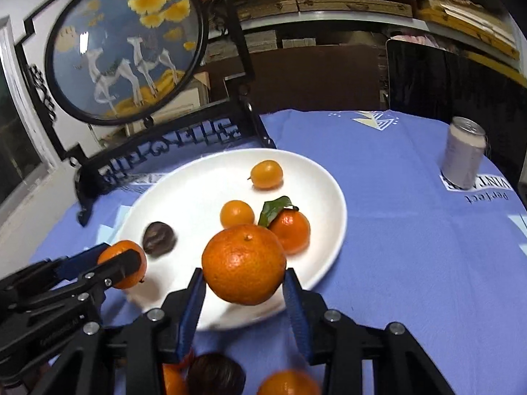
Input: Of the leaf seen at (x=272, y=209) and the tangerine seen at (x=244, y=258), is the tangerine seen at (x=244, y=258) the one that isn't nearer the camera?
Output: No
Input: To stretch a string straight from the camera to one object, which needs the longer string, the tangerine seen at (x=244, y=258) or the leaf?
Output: The leaf
